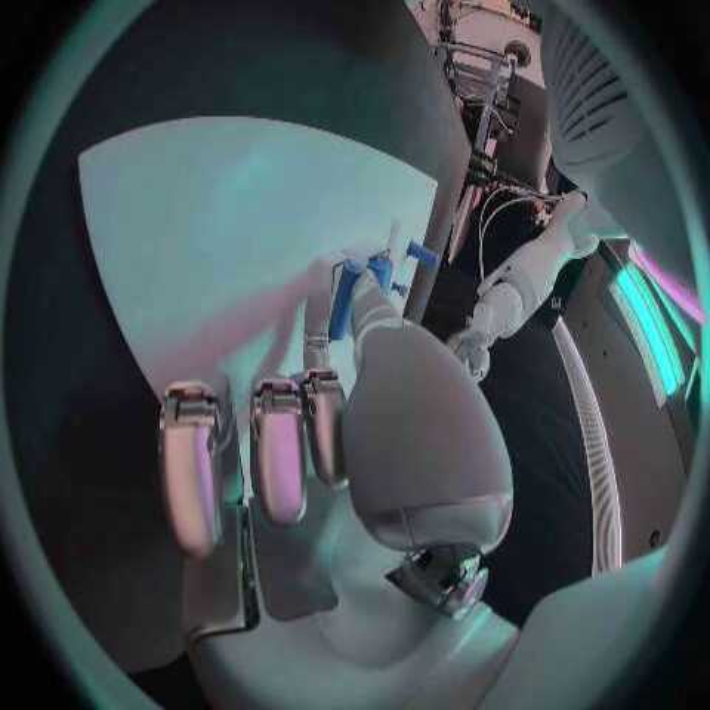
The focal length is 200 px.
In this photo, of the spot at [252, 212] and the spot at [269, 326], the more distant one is the spot at [269, 326].
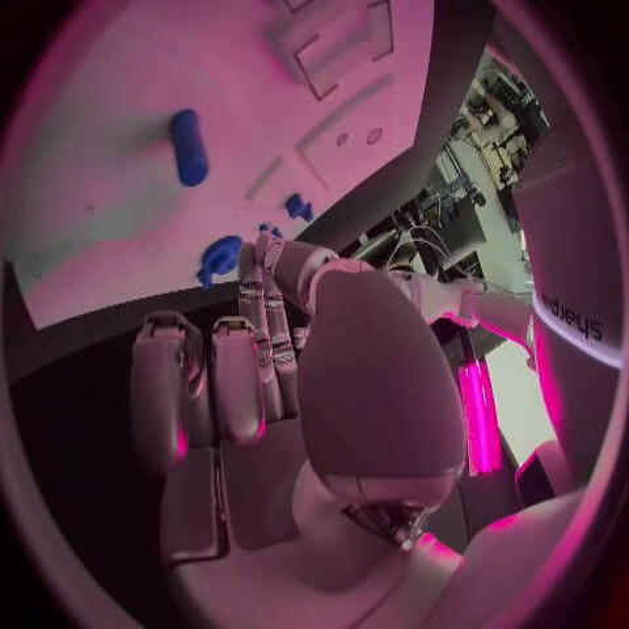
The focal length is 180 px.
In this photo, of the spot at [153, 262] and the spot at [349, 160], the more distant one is the spot at [349, 160].
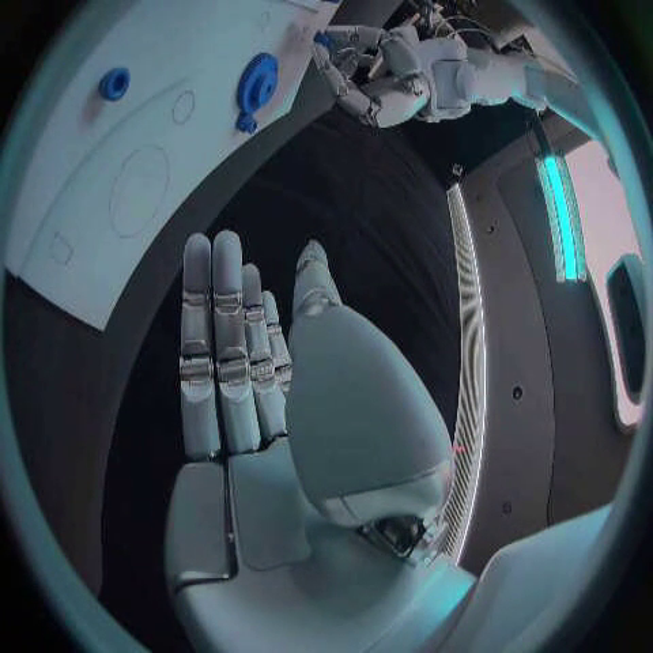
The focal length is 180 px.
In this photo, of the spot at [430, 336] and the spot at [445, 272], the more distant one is the spot at [445, 272].
